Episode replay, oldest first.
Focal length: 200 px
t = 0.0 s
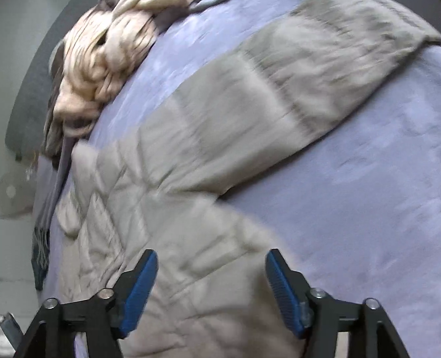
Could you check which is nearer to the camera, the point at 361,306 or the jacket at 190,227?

point at 361,306

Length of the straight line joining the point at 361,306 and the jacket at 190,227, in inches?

5.4

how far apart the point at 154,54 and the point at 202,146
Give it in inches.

12.9

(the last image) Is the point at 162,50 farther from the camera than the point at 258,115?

yep

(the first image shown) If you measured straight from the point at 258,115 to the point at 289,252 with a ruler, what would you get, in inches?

4.3

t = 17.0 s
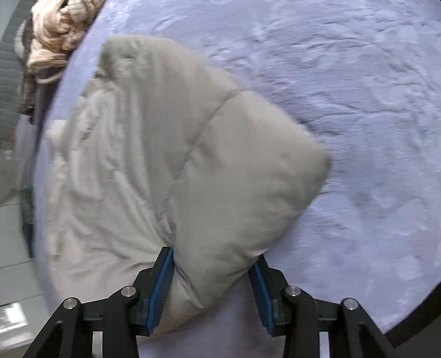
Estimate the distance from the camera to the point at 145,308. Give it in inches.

2.5

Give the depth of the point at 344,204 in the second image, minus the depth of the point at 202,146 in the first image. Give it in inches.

-3.2

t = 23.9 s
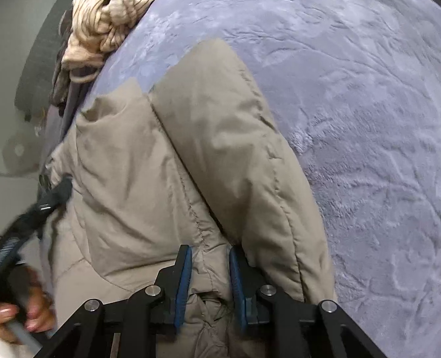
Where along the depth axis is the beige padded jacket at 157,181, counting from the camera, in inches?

5.1

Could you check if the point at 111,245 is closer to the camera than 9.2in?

yep

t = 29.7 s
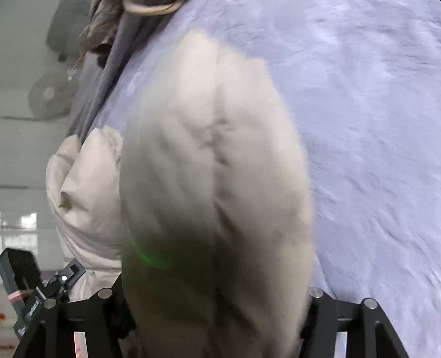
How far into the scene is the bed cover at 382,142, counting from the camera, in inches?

2.7

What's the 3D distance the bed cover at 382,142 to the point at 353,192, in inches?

1.1

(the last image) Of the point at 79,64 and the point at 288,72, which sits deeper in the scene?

point at 79,64

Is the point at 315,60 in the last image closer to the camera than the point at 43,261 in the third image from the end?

yep

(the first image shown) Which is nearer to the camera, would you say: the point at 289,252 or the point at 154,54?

point at 289,252

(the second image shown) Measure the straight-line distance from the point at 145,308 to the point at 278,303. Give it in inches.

2.1

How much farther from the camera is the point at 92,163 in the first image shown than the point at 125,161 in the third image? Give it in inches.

7.1

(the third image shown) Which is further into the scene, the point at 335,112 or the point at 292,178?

point at 335,112

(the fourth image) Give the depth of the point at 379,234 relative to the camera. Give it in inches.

2.6

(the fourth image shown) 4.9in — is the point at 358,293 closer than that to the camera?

yep

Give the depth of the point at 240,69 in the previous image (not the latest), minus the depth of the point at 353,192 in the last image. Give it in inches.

1.4

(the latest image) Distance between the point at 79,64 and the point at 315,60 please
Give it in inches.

68.3

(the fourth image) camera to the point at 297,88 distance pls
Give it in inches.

3.9

